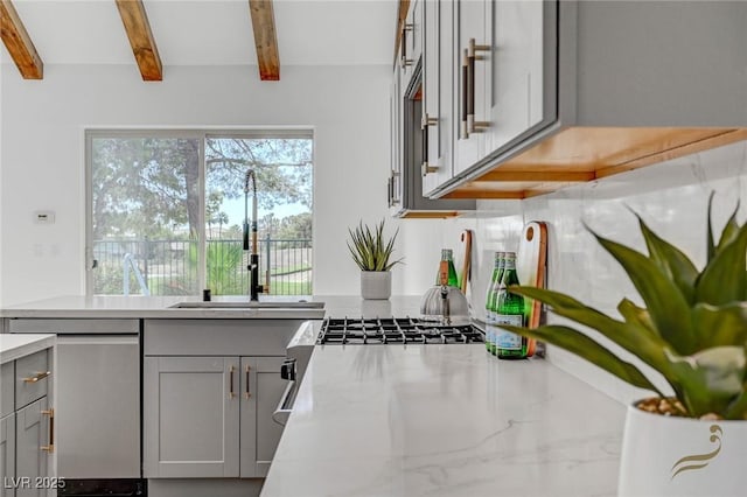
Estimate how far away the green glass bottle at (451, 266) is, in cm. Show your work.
Edge pixels: (445, 248), (453, 286)
True span ≈ 15.2 cm
Span in pixels = sqrt((453 - 445)^2 + (286 - 248)^2) = 39 px
Focal length ≈ 700 px
Depth = focal length * true span / span in pixels = 700 * 15.2 / 39 = 272.8 cm
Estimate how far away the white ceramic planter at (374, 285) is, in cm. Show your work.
Edge pixels: (360, 284), (391, 284)
True span ≈ 16.4 cm
Span in pixels = 391 - 360 = 31 px
Depth = focal length * true span / span in pixels = 700 * 16.4 / 31 = 370.3 cm
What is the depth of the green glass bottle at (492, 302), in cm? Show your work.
Edge pixels: (498, 251), (487, 351)
True span ≈ 25.6 cm
Span in pixels = sqrt((498 - 487)^2 + (351 - 251)^2) = 101 px
Depth = focal length * true span / span in pixels = 700 * 25.6 / 101 = 177.4 cm
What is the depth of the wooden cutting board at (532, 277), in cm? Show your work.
Edge pixels: (532, 221), (532, 355)
True span ≈ 33.2 cm
Span in pixels = 355 - 221 = 134 px
Depth = focal length * true span / span in pixels = 700 * 33.2 / 134 = 173.4 cm
